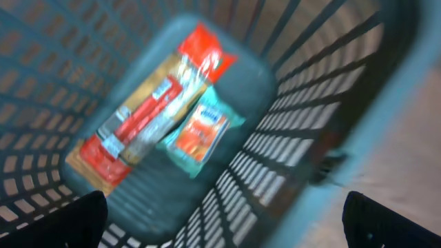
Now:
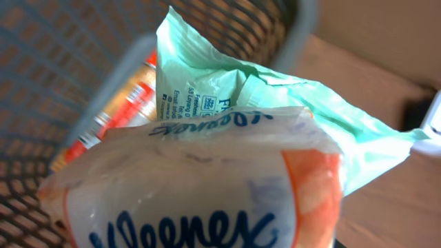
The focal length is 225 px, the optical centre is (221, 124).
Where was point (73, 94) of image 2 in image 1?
[93, 74]
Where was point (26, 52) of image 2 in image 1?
[36, 25]
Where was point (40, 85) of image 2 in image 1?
[55, 63]
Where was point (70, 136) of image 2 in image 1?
[88, 118]
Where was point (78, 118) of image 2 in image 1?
[98, 99]
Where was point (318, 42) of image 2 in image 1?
hidden
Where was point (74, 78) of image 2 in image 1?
[96, 57]
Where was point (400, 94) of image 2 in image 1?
out of view
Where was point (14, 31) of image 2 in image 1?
out of view
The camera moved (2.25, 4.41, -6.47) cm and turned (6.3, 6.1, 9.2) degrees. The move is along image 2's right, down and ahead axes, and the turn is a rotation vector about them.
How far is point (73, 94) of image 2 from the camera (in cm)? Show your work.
Same point in image 1: (93, 74)
Lens distortion: small
Without the rotation = (93, 74) rotated by (-6.3, -6.1, -9.2) degrees = (56, 121)
Shift in y = 121 - 94 = 27 px
Pixels from centre = 121 - 124 = -3 px
Depth = (focal length × move down - pixels from centre × move ahead) / shift = (225 × 4.41 - (-3) × (-6.47)) / 27 = (992.25 - 19.41) / 27 = 972.84 / 27 = 36.0 cm
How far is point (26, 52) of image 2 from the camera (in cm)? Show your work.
Same point in image 1: (36, 25)
Lens distortion: small
Without the rotation = (36, 25) rotated by (-6.3, -6.1, -9.2) degrees = (-13, 79)
Shift in x = -13 - 26 = -39 px
Pixels from centre = -13 - 221 = -234 px
Depth = (focal length × move right - pixels from centre × move ahead) / shift = (225 × 2.25 - (-234) × (-6.47)) / (-39) = (506.25 - 1513.98) / (-39) = -1007.73 / (-39) = 25.8 cm
